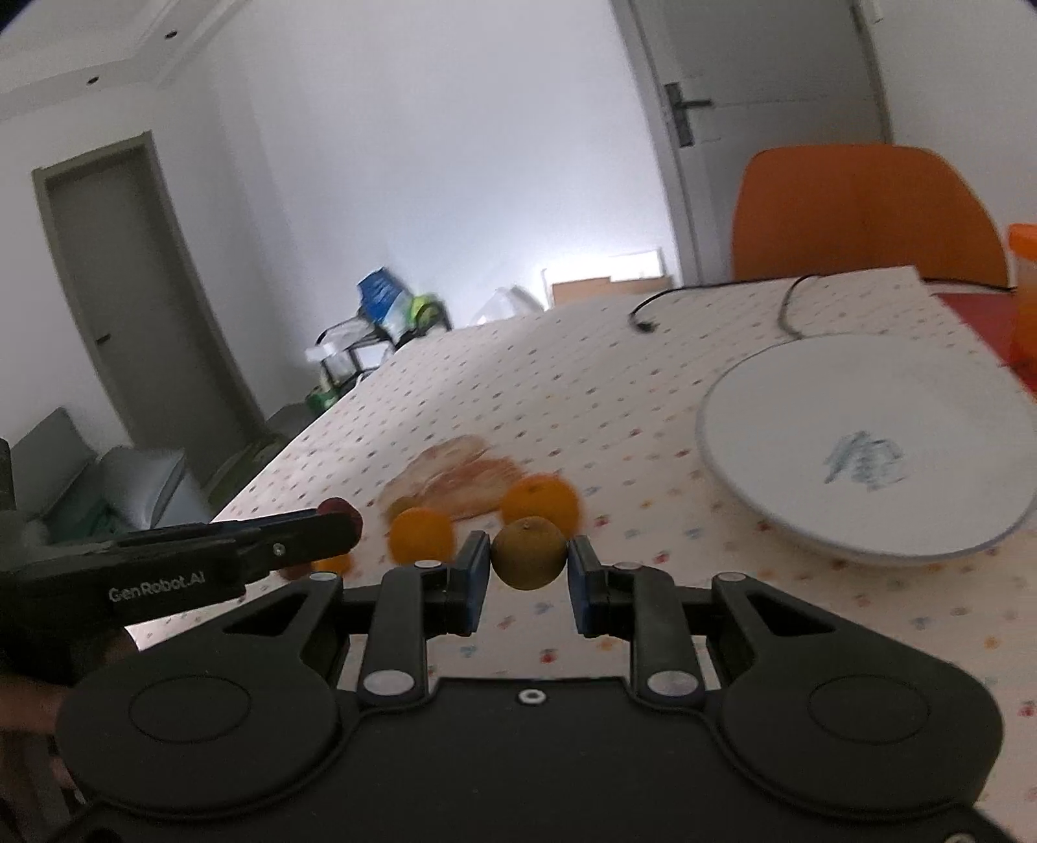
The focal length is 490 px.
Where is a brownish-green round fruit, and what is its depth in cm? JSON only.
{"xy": [529, 553], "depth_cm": 12.6}
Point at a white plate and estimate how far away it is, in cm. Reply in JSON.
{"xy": [869, 441], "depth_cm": 24.0}
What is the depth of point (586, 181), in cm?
158.8
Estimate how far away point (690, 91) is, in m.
1.28
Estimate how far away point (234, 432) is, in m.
2.44
